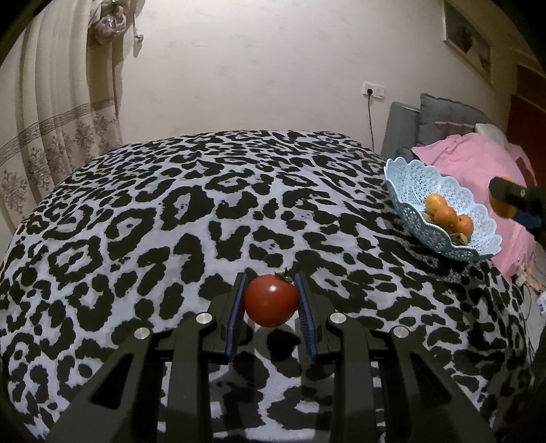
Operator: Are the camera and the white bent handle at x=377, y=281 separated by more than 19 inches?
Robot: not in the image
